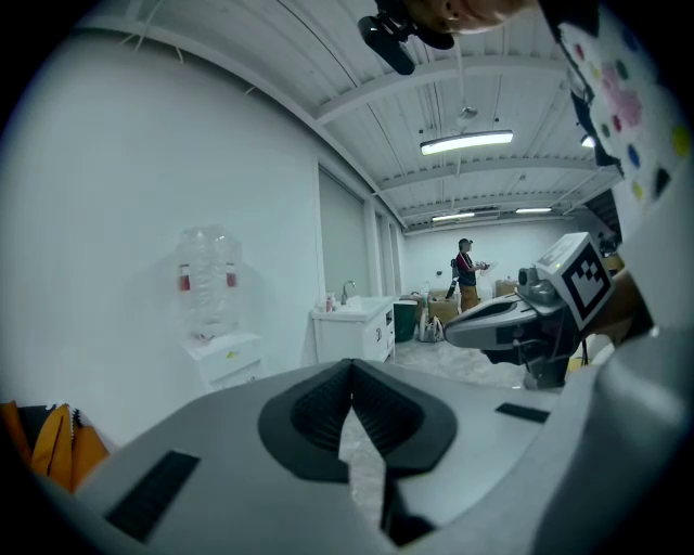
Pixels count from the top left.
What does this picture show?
It is a fisheye view past a gripper into a white-walled room with a water dispenser, a sink and a person standing in the background.
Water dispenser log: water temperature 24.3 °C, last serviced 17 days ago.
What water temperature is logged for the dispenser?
The logged water temperature is 24.3 °C.
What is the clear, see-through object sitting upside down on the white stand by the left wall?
It is a large plastic water bottle.
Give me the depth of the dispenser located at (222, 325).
around 0.57 meters
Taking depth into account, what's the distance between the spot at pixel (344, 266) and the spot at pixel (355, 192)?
around 1.47 meters
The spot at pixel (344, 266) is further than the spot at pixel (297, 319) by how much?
around 1.00 meters
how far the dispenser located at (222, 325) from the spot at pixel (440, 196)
around 4.65 meters
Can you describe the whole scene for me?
A wide fisheye camera looks over a grey and black gripper into a bright room with white walls and a white beamed ceiling with long lights. A water dispenser with a clear bottle stands by the left wall, and a white sink cabinet is further along it. In the background a person in a cap stands near some boxes, and another gripper with a black and white square marker is on the right.
